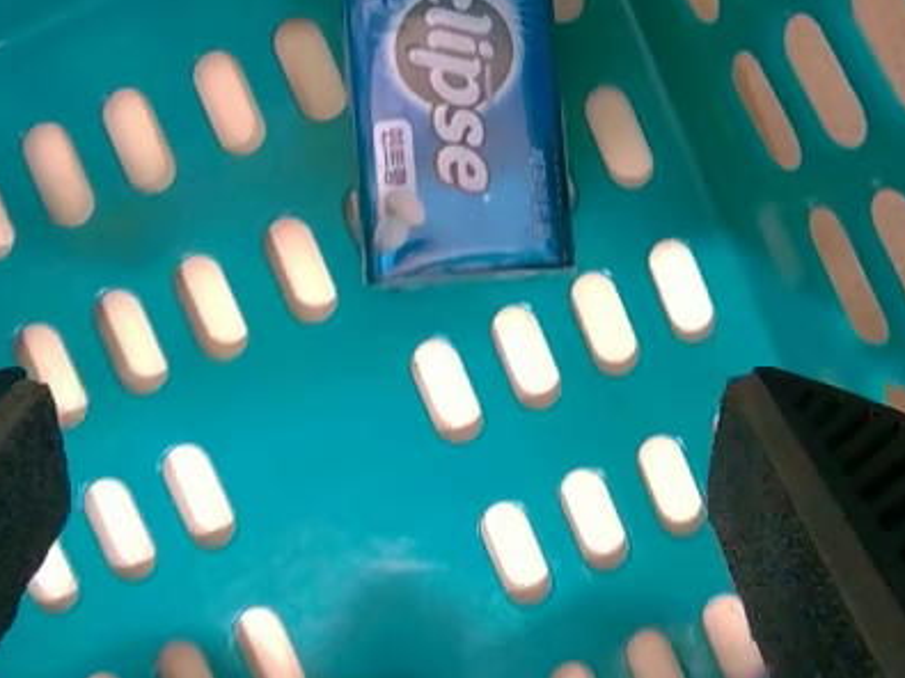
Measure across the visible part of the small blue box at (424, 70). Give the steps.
Actual span: about 3.7 cm
Edge pixels: (350, 76), (552, 61)
Span in pixels = sqrt((552 - 350)^2 + (76 - 61)^2) = 203 px
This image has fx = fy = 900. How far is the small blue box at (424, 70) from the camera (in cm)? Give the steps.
Distance from the camera = focal length * actual span / span in pixels = 900 * 3.7 / 203 = 16.4 cm
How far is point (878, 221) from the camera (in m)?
0.143
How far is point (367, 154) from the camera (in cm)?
16.5
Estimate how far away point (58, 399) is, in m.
0.186
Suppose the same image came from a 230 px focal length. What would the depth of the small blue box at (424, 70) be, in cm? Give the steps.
Distance from the camera = focal length * actual span / span in pixels = 230 * 3.7 / 203 = 4.2 cm
